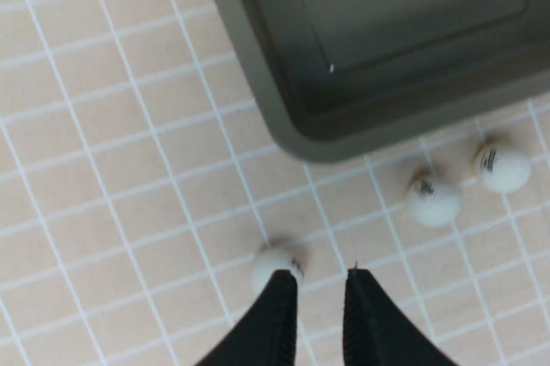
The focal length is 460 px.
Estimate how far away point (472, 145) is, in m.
0.364
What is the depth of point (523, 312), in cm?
36.9
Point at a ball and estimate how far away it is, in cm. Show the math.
Position in the image: (501, 164)
Endpoints: (494, 191), (509, 146)
Size in the image = √((509 − 494)² + (191 − 146)²) = 47 px
True size ≈ 3.5 cm
Distance = focal length × true size / size in the image = 460 × 3.5 / 47 = 34.3 cm
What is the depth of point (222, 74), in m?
0.338
